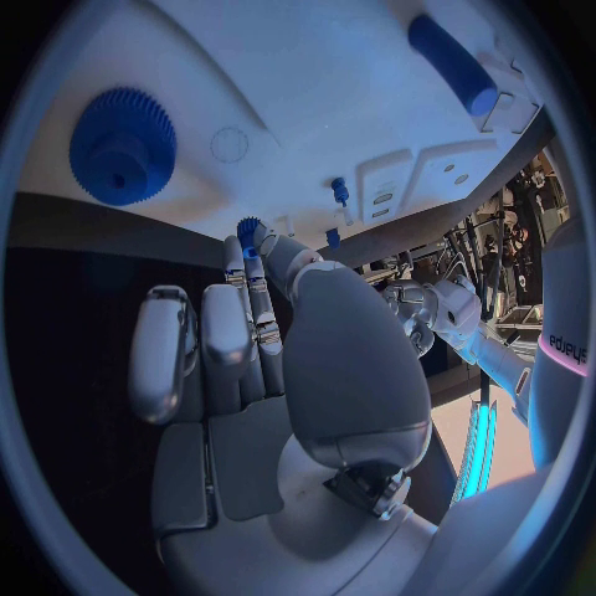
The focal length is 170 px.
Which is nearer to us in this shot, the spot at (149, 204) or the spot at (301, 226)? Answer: spot at (149, 204)
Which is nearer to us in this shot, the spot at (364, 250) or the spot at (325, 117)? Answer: spot at (325, 117)
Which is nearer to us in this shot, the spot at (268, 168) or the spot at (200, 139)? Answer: spot at (200, 139)
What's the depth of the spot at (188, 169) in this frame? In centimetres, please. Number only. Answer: 8.3
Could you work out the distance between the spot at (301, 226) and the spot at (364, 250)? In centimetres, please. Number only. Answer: 28.1
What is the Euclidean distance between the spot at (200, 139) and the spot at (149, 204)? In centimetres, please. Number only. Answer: 6.3
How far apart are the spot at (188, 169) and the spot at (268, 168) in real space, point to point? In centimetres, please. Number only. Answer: 5.6
